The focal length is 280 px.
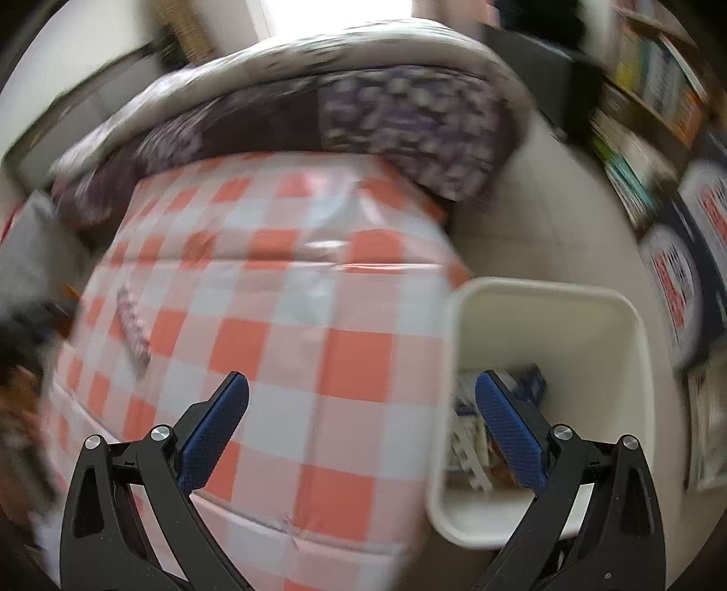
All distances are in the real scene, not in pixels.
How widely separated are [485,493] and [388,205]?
39.2cm

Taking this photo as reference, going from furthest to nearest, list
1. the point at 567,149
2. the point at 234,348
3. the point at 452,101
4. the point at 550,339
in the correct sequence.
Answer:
the point at 567,149, the point at 452,101, the point at 550,339, the point at 234,348

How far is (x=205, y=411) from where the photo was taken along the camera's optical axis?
7.8cm

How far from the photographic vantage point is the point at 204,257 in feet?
0.99

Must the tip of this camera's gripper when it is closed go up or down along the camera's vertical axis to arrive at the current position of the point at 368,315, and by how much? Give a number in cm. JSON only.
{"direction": "up", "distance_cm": 2.2}

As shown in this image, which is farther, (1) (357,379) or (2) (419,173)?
(2) (419,173)

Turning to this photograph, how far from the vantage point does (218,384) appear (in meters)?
0.22

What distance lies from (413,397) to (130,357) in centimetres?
32.8

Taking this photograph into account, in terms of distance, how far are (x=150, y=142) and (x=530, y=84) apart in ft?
4.87

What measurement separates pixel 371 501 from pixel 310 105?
0.51m

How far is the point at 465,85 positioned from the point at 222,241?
414 mm

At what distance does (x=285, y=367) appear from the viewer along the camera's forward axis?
22.3 cm

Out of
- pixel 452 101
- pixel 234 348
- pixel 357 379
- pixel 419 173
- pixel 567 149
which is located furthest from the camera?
pixel 567 149

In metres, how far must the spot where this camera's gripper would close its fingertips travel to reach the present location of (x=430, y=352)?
0.10

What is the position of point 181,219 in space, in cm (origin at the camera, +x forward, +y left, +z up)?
(34.8, 27.6, 11.9)

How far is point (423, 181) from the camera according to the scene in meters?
0.41

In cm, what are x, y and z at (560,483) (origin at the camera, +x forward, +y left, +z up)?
(4.4, -4.8, -4.5)

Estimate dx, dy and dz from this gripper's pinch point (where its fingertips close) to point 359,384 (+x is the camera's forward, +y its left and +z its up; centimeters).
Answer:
(7.8, 0.4, -2.9)

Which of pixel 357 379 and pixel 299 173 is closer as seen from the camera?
pixel 357 379

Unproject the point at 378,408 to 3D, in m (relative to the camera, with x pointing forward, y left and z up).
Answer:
(0.196, -0.011, -0.081)

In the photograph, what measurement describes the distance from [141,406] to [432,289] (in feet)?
1.08

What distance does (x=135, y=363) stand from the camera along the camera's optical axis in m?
0.24

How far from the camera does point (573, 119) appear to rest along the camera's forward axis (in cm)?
66.2

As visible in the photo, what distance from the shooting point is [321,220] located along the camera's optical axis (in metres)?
0.30

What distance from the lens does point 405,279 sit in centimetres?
24.7

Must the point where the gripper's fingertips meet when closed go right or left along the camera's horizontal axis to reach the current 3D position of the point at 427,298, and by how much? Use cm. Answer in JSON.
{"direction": "right", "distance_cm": 5.3}
